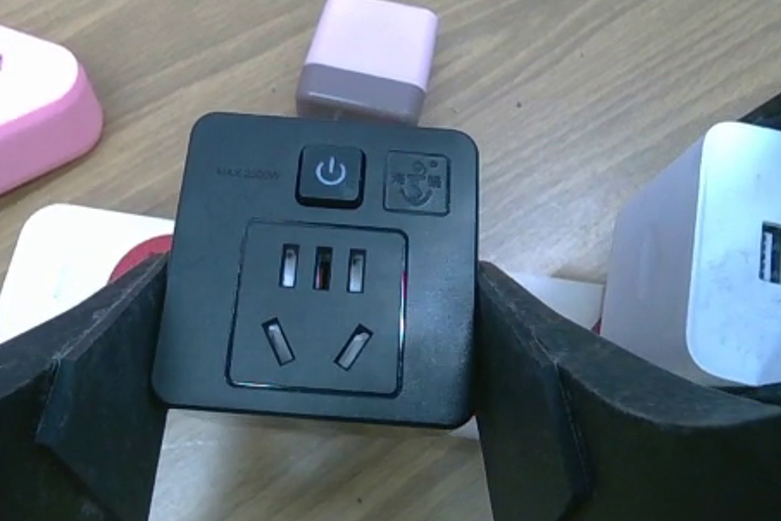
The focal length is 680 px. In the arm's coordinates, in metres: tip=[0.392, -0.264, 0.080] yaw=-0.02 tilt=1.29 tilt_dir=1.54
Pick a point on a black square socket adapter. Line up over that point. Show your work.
Black square socket adapter: pixel (319, 301)
Going straight down, the gripper lands at: (326, 271)
Error right in the image: about -0.001 m
Error up in the image: about -0.012 m
Image right, in the arm's axes = (cos(yaw), sin(yaw)) = (cos(-0.02), sin(-0.02)) = (1.000, -0.020)
Image up, in the arm's axes = (-sin(yaw), cos(yaw)) = (0.020, 1.000)
Move = error right * image right + error up * image up = -0.001 * (1.000, -0.020) + (-0.012) * (0.020, 1.000) = (-0.001, -0.012) m
New position = tip + move = (0.392, -0.264) + (-0.001, -0.012) = (0.391, -0.276) m
Length of the move = sqrt((-0.001)^2 + (-0.012)^2) = 0.012 m
Lined up already (within 0.02 m)? 0.012 < 0.02, so yes
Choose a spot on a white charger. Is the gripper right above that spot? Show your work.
White charger: pixel (733, 261)
Going straight down, the gripper lands at: (326, 271)
Error right in the image: about 0.081 m
Error up in the image: about -0.003 m
Image right, in the arm's axes = (cos(yaw), sin(yaw)) = (cos(-0.02), sin(-0.02)) = (1.000, -0.020)
Image up, in the arm's axes = (-sin(yaw), cos(yaw)) = (0.020, 1.000)
Move = error right * image right + error up * image up = 0.081 * (1.000, -0.020) + (-0.003) * (0.020, 1.000) = (0.081, -0.005) m
New position = tip + move = (0.392, -0.264) + (0.081, -0.005) = (0.473, -0.269) m
Length of the move = sqrt(0.081^2 + (-0.005)^2) = 0.081 m
Lined up (within 0.02 m)? 0.081 >= 0.02, so no
